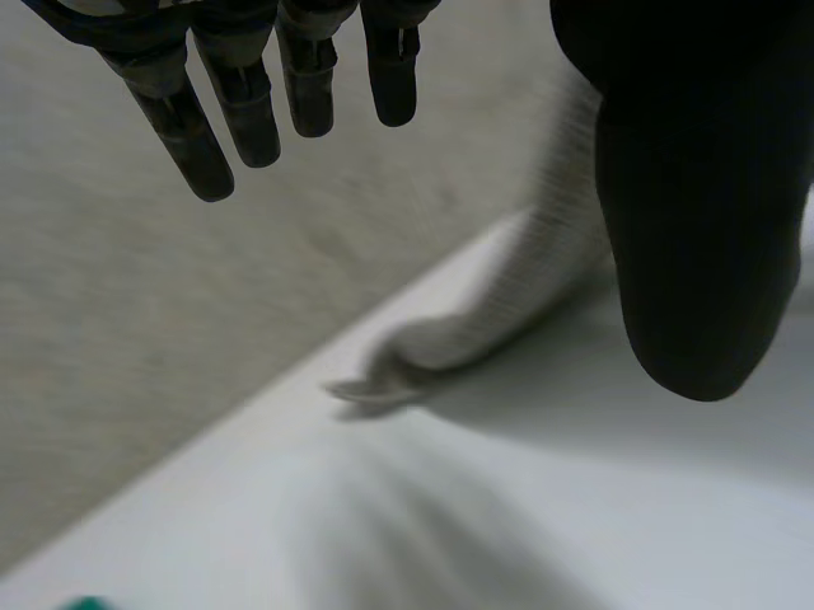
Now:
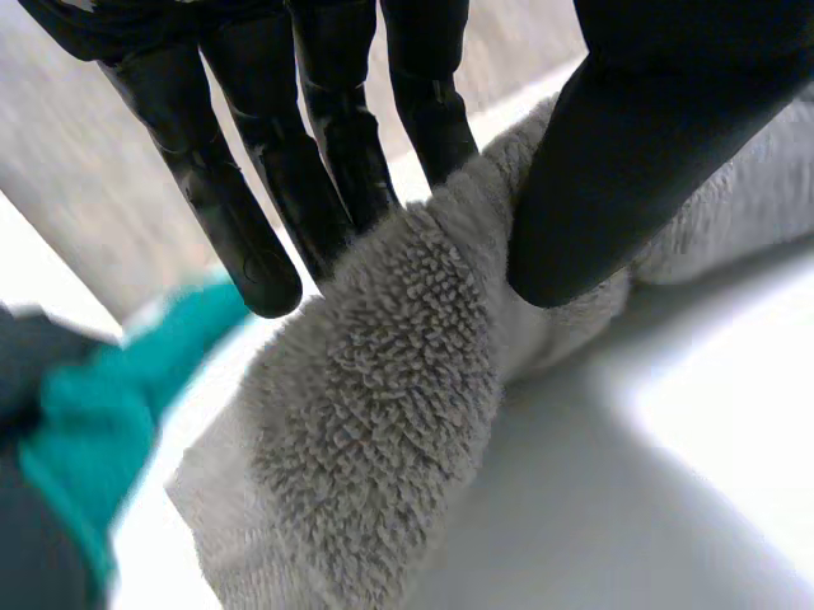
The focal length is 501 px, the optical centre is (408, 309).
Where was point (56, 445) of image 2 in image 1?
out of view
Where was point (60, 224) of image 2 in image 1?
out of view
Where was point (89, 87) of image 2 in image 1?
out of view
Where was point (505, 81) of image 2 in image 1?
[363, 295]
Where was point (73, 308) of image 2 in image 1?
out of view
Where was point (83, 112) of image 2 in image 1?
out of view
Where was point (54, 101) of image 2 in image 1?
out of view
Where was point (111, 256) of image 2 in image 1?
out of view
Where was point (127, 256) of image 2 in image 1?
out of view
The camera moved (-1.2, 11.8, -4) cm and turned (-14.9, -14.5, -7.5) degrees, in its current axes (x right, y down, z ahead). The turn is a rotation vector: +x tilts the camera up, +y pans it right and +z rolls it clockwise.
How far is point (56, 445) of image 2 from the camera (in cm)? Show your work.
Match in image 1: out of view, so can't triangulate
Depth by eye ~ 26.5 cm
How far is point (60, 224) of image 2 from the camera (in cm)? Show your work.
Match in image 1: out of view, so can't triangulate
Depth by eye ~ 59.2 cm
